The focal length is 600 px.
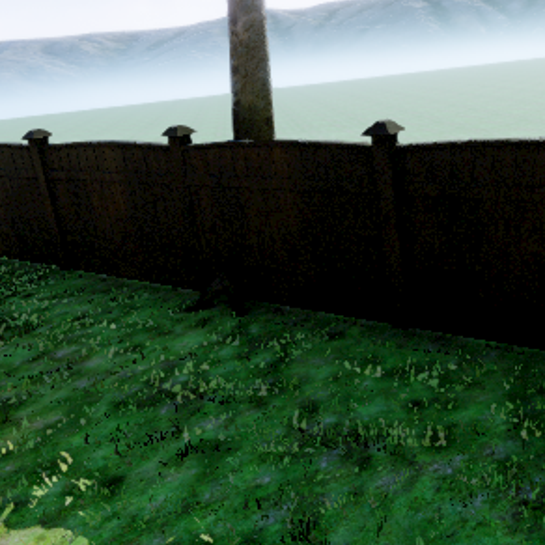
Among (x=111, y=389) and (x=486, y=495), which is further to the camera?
(x=111, y=389)

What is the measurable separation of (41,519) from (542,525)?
11.2 feet

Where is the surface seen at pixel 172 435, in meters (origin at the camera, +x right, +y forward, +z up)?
(-0.75, 5.54, -1.32)

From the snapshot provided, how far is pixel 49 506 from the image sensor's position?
16.6ft

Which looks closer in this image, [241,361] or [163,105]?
[241,361]

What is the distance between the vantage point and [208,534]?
4.37 metres

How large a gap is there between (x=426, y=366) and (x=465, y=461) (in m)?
1.18

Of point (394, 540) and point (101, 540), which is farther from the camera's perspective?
point (101, 540)

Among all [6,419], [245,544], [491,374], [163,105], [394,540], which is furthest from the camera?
[163,105]

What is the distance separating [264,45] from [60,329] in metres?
4.31

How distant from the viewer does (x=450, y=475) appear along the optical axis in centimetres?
432

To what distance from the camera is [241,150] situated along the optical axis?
716cm

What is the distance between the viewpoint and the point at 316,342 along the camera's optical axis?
6.53 meters

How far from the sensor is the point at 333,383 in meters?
5.77

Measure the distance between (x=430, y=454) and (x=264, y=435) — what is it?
1365mm

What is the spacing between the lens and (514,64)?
53.0 meters

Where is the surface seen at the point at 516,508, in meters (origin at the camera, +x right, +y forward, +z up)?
(1.62, 3.89, -1.53)

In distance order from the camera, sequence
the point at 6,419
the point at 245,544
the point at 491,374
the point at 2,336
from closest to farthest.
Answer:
the point at 245,544 → the point at 491,374 → the point at 6,419 → the point at 2,336

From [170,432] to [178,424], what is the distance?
0.10 metres

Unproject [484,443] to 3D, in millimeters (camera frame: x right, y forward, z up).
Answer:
(1641, 4524, -1291)

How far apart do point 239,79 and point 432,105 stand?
23.5 meters

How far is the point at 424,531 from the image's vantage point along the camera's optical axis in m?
3.93

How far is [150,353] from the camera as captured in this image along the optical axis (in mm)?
7116
